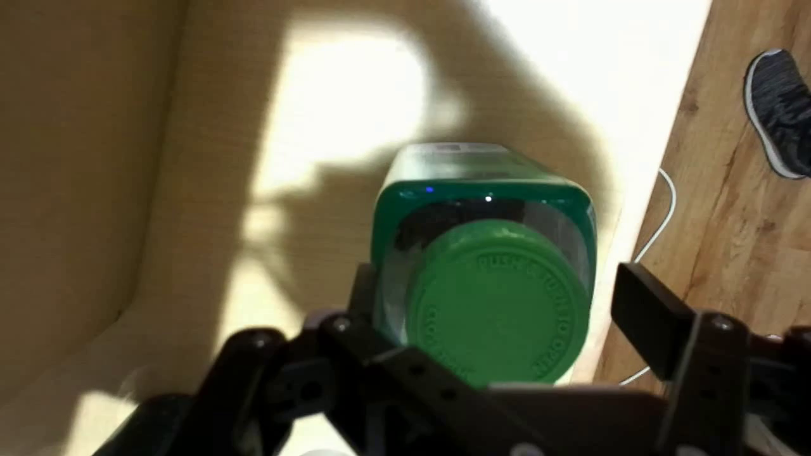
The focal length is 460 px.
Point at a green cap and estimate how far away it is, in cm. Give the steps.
Pixel: (497, 318)
Endpoints: (424, 253), (575, 357)
Size in pixels = sqrt((575 - 424)**2 + (357 - 253)**2) = 183 px
Real size ~ 5.8 cm
Distance = focal length * real size / size in pixels = 460 * 5.8 / 183 = 14.6 cm
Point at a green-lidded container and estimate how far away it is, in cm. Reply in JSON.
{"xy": [485, 232], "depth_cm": 14.0}
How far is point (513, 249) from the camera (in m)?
0.138
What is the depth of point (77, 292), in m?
0.255
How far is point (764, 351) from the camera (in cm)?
11.4
